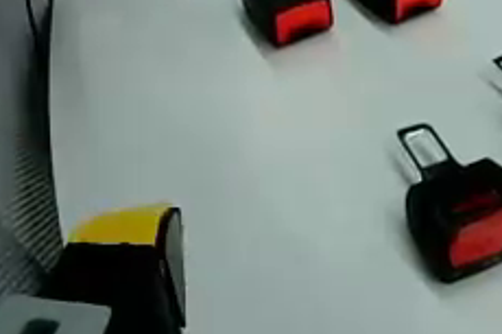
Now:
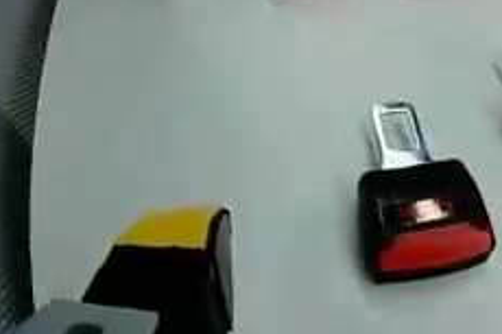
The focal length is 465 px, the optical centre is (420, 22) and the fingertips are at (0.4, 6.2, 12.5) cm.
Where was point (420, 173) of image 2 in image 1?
[463, 176]
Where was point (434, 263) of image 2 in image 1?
[495, 249]
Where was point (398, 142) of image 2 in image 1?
[426, 158]
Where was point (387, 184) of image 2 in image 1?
[437, 191]
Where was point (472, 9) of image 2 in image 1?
[453, 36]
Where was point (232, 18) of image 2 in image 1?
[232, 80]
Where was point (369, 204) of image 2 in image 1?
[423, 212]
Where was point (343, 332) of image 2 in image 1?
[421, 330]
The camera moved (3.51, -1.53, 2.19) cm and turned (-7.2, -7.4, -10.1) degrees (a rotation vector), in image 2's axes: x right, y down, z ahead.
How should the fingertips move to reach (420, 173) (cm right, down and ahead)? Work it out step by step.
Same point in image 1: (463, 176)
Lens distortion: small
Corrected for the turn = (463, 176) rotated by (7.2, 7.4, 10.1) degrees = (499, 126)
Disparity in x = 499 - 420 = 79 px
Pixels from centre = 499 - 420 = 79 px
Depth = (focal length * move right - pixels from centre * move ahead) / disparity = (465 * 3.51 - 79 * 2.19) / 79 = (1632.15 - 173.01) / 79 = 1459.14 / 79 = 18.5 cm
Right of the camera ≈ 0.0 cm
Down from the camera ≈ 6.3 cm
From the fingertips = (right, down, depth) - fingertips = (0.0, 6.3, 18.5) - (0.4, 6.2, 12.5) = (-0.4, 0.1, 6.0) cm
Between the fingers? no
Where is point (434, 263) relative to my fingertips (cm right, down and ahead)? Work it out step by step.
Same point in image 1: (495, 249)
Lens distortion: large, but it has little effect on this depth
Corrected for the turn = (495, 249) rotated by (7.2, 7.4, 10.1) degrees = (517, 199)
Disparity in x = 517 - 434 = 83 px
Pixels from centre = 517 - 420 = 97 px
Depth = (focal length * move right - pixels from centre * move ahead) / disparity = (465 * 3.51 - 97 * 2.19) / 83 = (1632.15 - 212.43) / 83 = 1419.72 / 83 = 17.1 cm
Right of the camera ≈ 0.6 cm
Down from the camera ≈ 9.9 cm
From the fingertips = (right, down, depth) - fingertips = (0.6, 9.9, 17.1) - (0.4, 6.2, 12.5) = (0.2, 3.7, 4.6) cm
Between the fingers? no
